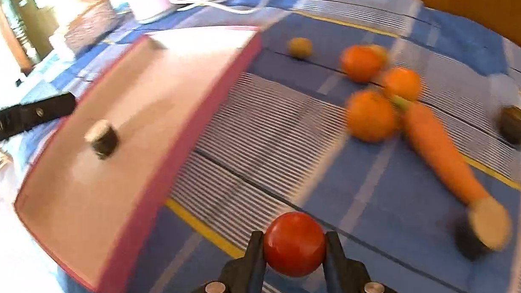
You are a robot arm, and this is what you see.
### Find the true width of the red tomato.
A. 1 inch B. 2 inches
A

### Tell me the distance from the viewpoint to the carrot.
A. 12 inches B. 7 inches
B

